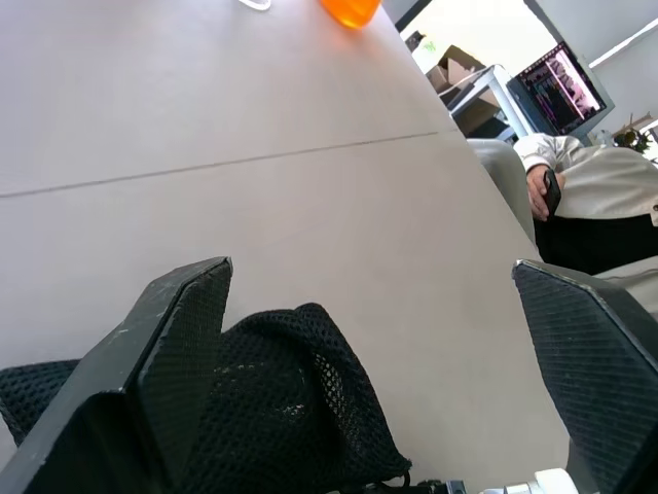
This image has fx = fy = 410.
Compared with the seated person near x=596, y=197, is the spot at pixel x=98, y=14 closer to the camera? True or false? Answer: true
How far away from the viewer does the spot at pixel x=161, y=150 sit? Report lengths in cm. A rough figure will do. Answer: 24 cm
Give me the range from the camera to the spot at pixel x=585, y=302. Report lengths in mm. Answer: 74 mm
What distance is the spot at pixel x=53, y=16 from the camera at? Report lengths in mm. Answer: 233 mm
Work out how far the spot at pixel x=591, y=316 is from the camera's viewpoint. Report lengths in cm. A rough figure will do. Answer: 7 cm
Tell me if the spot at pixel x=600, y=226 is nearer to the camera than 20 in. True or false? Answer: false
